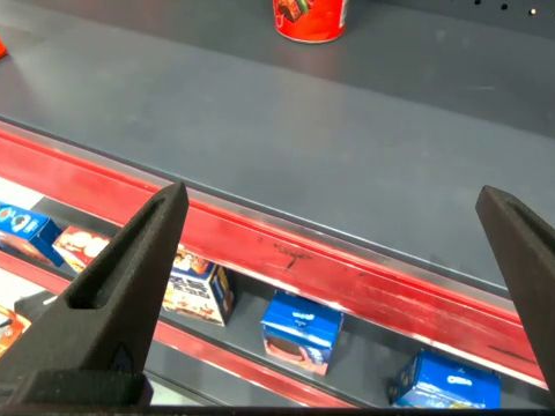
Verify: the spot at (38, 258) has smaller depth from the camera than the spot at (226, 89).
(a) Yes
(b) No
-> (b)
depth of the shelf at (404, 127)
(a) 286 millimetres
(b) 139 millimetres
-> (a)
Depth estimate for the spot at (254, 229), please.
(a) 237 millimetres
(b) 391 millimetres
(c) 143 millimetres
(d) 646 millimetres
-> (a)
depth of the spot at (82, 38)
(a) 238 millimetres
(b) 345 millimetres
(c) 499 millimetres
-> (b)
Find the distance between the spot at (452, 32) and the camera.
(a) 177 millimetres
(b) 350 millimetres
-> (b)
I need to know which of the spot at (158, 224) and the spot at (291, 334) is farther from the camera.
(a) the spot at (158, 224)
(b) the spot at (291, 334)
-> (b)
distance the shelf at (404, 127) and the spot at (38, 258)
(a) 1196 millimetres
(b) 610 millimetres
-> (b)
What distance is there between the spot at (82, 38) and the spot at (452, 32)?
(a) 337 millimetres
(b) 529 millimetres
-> (a)
